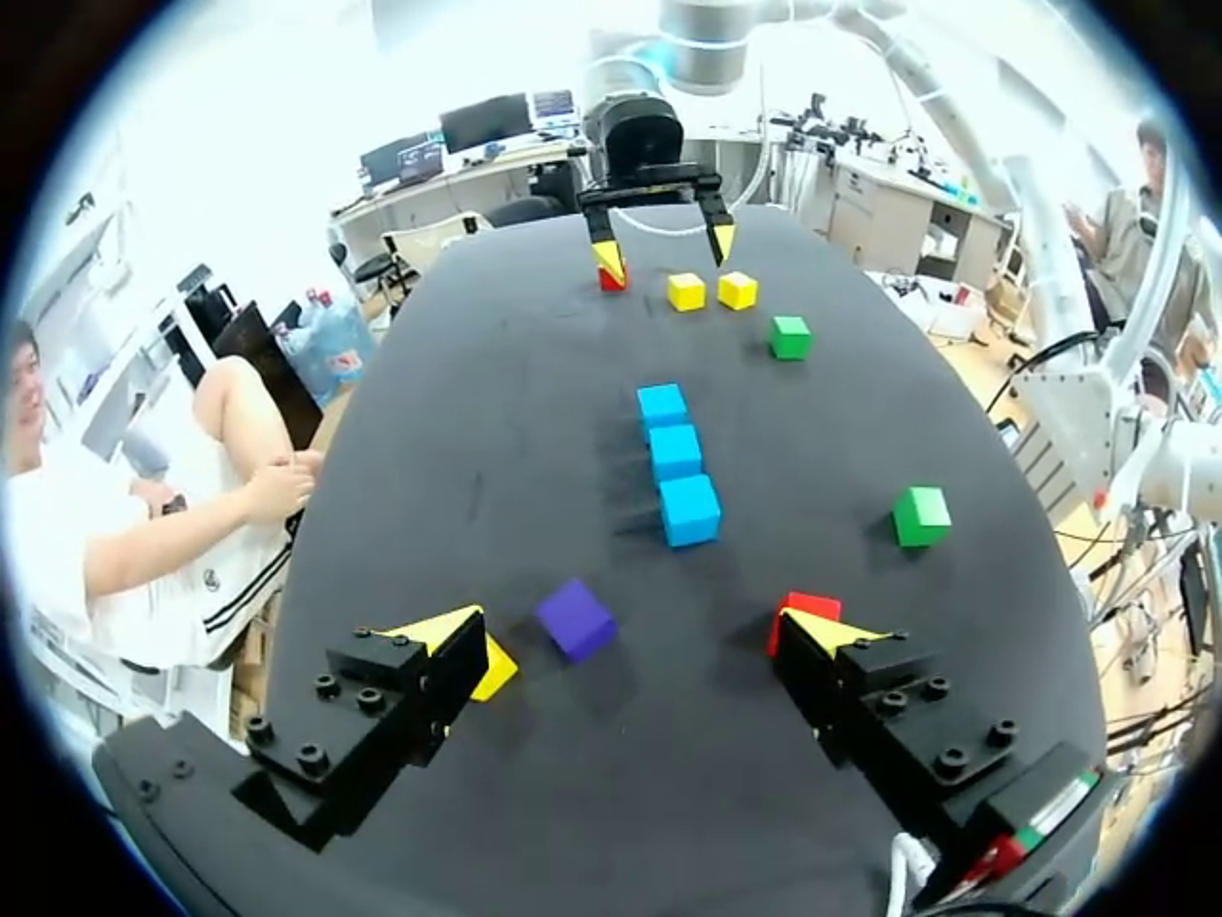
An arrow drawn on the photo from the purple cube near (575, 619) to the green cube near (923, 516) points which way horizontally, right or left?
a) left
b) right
b
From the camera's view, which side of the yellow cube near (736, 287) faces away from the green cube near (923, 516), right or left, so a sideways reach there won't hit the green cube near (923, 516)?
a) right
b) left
b
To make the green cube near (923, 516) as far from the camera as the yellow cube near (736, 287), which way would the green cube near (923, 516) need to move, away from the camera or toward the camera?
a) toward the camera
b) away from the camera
b
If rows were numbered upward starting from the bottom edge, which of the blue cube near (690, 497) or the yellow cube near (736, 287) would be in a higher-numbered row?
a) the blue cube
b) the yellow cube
b
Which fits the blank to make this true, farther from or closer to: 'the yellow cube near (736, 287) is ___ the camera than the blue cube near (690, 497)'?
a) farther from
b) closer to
a
